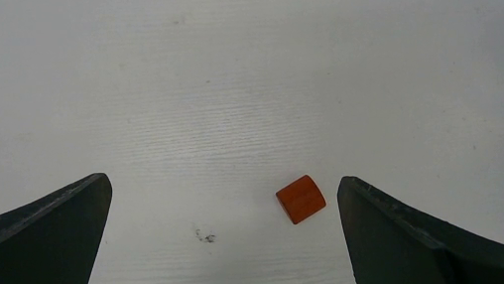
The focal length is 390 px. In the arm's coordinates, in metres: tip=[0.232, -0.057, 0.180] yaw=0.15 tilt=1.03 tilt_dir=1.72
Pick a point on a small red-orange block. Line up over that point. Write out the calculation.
Small red-orange block: at (300, 198)
Going straight down, the gripper lands at: (230, 190)
Gap right in the picture ≈ 0.054 m
Gap up in the picture ≈ -0.006 m
Picture right, in the arm's axes = (cos(yaw), sin(yaw)) = (cos(0.15), sin(0.15)) = (0.989, 0.149)
Picture up, in the arm's axes = (-sin(yaw), cos(yaw)) = (-0.149, 0.989)
Move = gap right × picture right + gap up × picture up = 0.054 × (0.989, 0.149) + (-0.006) × (-0.149, 0.989) = (0.054, 0.002) m
Target = tip + move = (0.232, -0.057) + (0.054, 0.002) = (0.286, -0.055) m
Distance to move = √(0.054² + 0.002²) = 0.054 m
Lined up before moving (within 0.02 m)? 0.054 ≥ 0.02, so no
